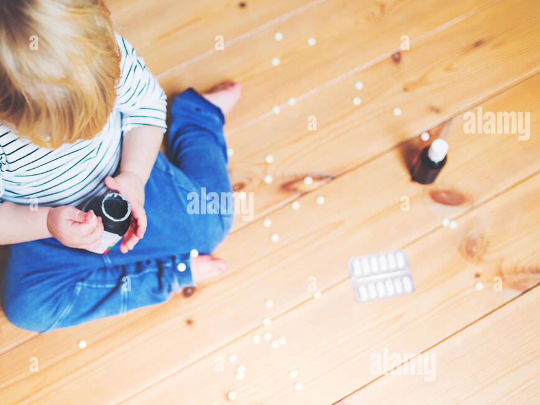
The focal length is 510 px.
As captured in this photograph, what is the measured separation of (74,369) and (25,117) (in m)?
0.60

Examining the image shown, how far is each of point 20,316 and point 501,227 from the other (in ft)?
3.34

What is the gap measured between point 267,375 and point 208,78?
0.69 m

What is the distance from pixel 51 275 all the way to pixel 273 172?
52cm

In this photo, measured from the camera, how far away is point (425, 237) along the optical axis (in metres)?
1.14

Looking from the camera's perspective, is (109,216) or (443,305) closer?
(109,216)

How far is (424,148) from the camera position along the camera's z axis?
1.14m

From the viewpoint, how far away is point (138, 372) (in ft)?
3.36

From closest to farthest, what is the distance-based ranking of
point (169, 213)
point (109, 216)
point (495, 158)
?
point (109, 216), point (169, 213), point (495, 158)

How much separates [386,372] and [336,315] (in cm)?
15

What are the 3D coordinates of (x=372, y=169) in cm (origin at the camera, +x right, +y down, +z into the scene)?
(23, -7, 118)

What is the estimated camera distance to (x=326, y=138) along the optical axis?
1199 millimetres

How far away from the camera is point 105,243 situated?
0.91m

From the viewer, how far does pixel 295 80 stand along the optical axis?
1237 millimetres

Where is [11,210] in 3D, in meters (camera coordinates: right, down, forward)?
(-0.44, 0.01, 0.84)

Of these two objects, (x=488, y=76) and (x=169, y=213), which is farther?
(x=488, y=76)

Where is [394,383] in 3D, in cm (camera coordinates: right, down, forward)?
(25, 37, 105)

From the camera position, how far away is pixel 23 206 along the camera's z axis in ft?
2.84

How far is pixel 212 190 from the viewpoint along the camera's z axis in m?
1.05

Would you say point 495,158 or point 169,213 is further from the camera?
point 495,158

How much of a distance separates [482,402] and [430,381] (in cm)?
11

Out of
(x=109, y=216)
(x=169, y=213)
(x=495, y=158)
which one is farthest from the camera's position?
(x=495, y=158)

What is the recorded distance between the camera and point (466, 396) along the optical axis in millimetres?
1059
